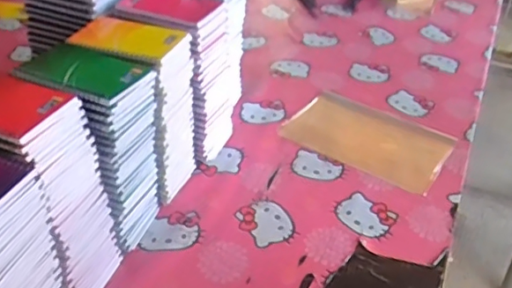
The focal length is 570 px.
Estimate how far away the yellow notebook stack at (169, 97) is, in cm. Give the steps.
Edge pixels: (94, 19), (189, 178)
Real size ≈ 25.5 cm
Size in the image = √((189 - 94)² + (178 - 19)²) = 185 px
Distance = focal length · real size / size in the image = 570 · 25.5 / 185 = 78.6 cm
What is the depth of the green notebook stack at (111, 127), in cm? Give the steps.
Edge pixels: (22, 63), (136, 244)
Real size ≈ 26.3 cm
Size in the image = √((136 - 22)² + (244 - 63)²) = 214 px
Distance = focal length · real size / size in the image = 570 · 26.3 / 214 = 70.1 cm
